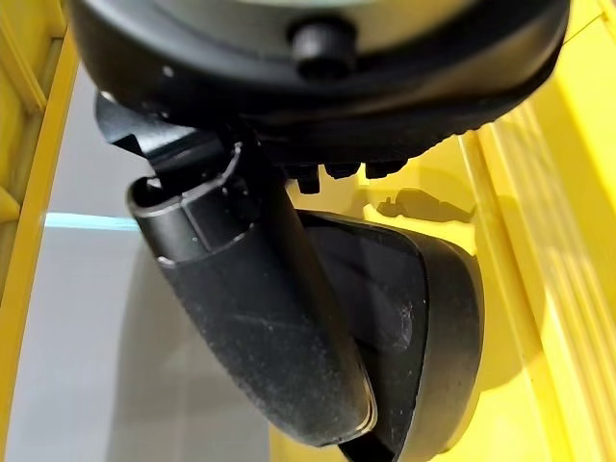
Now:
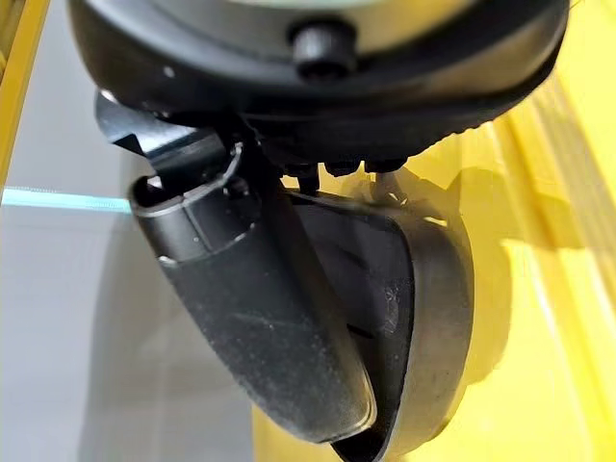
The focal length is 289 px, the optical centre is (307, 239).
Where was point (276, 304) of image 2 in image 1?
on the gripper
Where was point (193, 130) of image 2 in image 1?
on the gripper
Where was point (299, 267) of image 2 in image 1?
on the gripper
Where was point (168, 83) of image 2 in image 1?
on the gripper
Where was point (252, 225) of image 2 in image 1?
on the gripper
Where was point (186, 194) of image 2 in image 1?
on the gripper
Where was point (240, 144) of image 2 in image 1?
on the gripper
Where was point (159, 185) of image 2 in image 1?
on the gripper
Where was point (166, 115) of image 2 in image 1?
on the gripper
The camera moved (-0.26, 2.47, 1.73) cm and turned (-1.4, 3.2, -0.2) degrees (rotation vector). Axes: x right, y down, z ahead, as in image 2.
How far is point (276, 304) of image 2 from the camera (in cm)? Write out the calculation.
Match in image 1: it moves with the camera, so can't triangulate
Estimated depth ≈ 6.5 cm
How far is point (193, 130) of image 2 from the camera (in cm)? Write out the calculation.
Match in image 1: it moves with the camera, so can't triangulate
Estimated depth ≈ 5.6 cm
